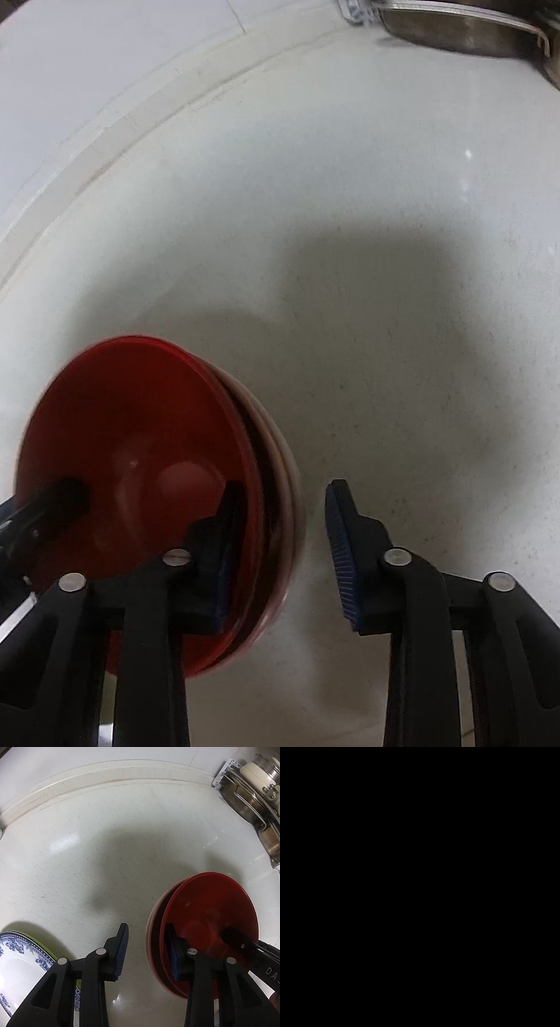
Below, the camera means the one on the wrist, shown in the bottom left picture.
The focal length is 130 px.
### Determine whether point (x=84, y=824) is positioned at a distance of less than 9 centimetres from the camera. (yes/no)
No

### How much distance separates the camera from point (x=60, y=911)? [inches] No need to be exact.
Point (x=60, y=911) lies at roughly 6 inches from the camera.

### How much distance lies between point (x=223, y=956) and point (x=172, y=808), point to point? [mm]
The segment joining point (x=223, y=956) and point (x=172, y=808) has a length of 292 millimetres.

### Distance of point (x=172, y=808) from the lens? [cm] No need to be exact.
Point (x=172, y=808) appears at a camera distance of 25 centimetres.

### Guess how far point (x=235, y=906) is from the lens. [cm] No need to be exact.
Point (x=235, y=906) is at a depth of 13 centimetres.

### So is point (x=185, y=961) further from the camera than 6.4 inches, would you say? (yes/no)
No

